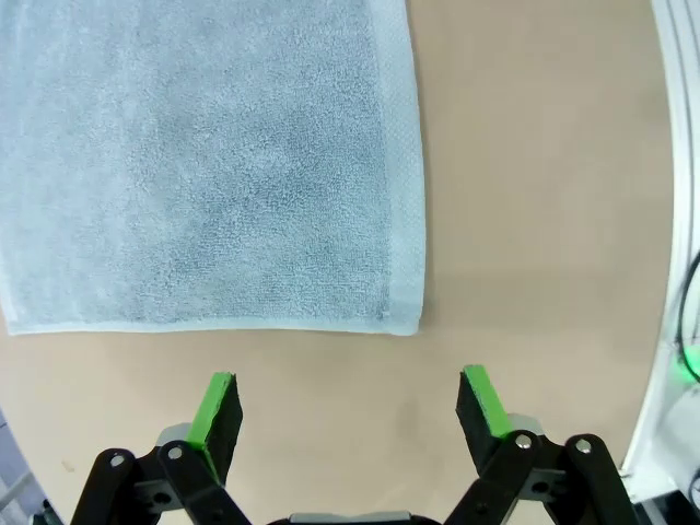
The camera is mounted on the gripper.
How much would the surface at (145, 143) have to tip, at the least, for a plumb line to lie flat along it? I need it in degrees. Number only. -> 89
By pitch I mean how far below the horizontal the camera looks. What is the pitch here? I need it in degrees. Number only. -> 74
